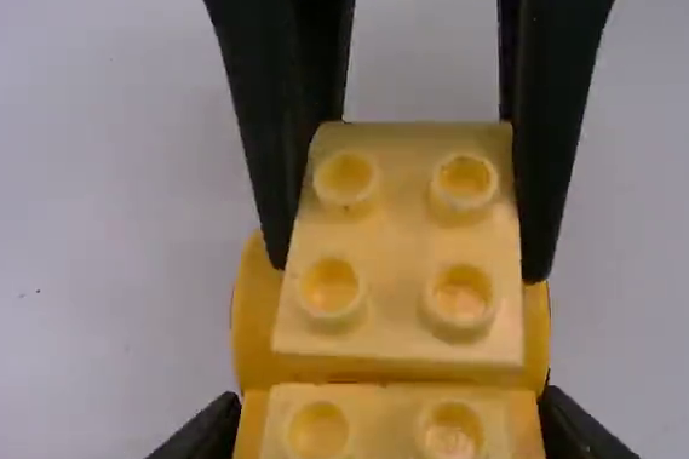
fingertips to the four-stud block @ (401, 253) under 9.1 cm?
yep
